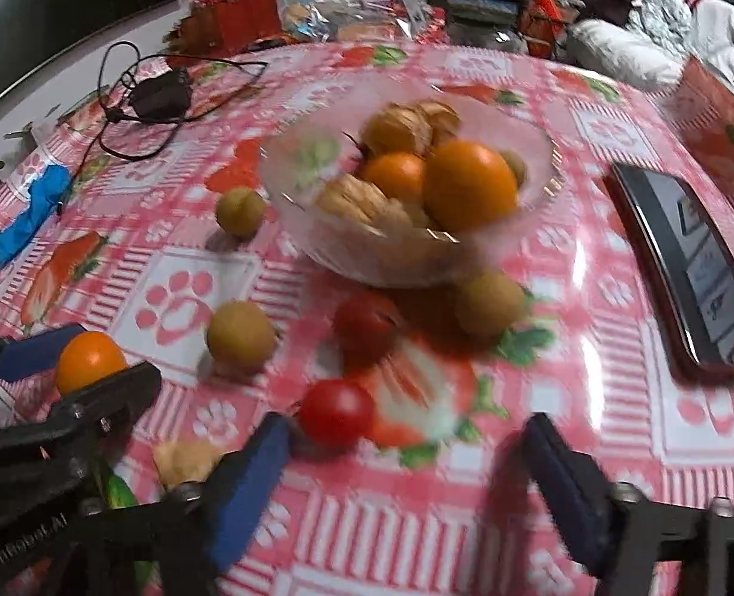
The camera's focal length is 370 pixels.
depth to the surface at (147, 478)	111 mm
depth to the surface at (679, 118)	265 mm
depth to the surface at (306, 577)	89 mm
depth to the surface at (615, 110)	276 mm
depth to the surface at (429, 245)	114 mm
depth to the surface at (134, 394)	119 mm
